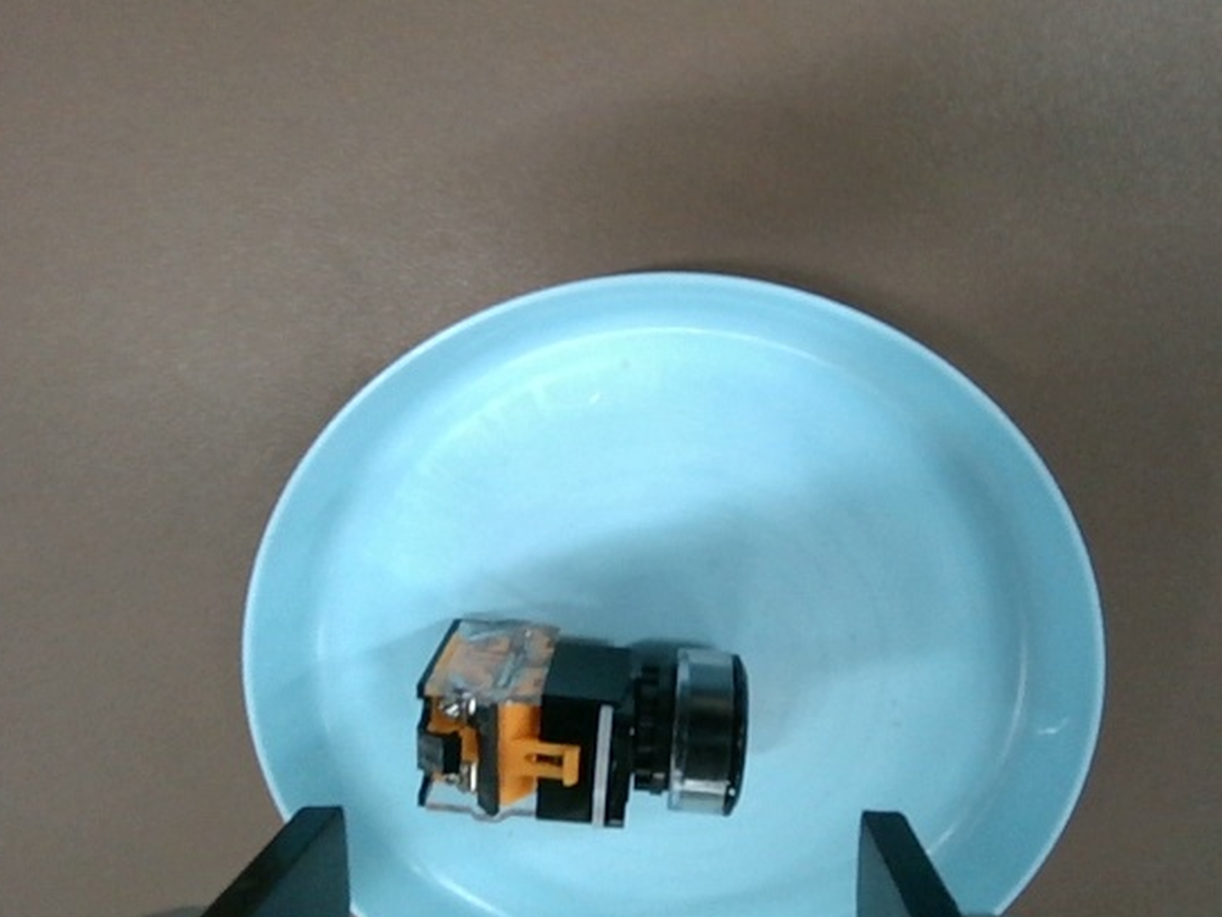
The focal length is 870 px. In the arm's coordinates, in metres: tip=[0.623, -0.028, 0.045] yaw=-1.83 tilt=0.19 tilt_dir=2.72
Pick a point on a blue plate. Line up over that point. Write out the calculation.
Blue plate: pixel (920, 543)
Going straight down, the gripper lands at: (607, 826)
Gap right in the image ≈ 0.066 m
Gap up in the image ≈ 0.050 m
Image right, in the arm's axes = (cos(yaw), sin(yaw)) = (cos(-1.83), sin(-1.83)) = (-0.256, -0.967)
Image up, in the arm's axes = (-sin(yaw), cos(yaw)) = (0.967, -0.256)
Move = gap right · image right + gap up · image up = 0.066 · (-0.256, -0.967) + 0.050 · (0.967, -0.256) = (0.031, -0.077) m
Target = tip + move = (0.623, -0.028) + (0.031, -0.077) = (0.654, -0.105) m
Distance to move = √(0.031² + (-0.077)²) = 0.083 m
Lined up before the move (within 0.02 m)? 0.083 ≥ 0.02, so no
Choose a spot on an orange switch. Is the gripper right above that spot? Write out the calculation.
Orange switch: pixel (584, 732)
Going straight down, the gripper lands at: (607, 826)
Gap right in the image ≈ -0.004 m
Gap up in the image ≈ 0.021 m
Image right, in the arm's axes = (cos(yaw), sin(yaw)) = (cos(-1.83), sin(-1.83)) = (-0.256, -0.967)
Image up, in the arm's axes = (-sin(yaw), cos(yaw)) = (0.967, -0.256)
Move = gap right · image right + gap up · image up = -0.004 · (-0.256, -0.967) + 0.021 · (0.967, -0.256) = (0.021, -0.002) m
Target = tip + move = (0.623, -0.028) + (0.021, -0.002) = (0.644, -0.030) m
Distance to move = √(0.021² + (-0.002)²) = 0.021 m
Lined up (within 0.02 m)? 0.021 ≥ 0.02, so no
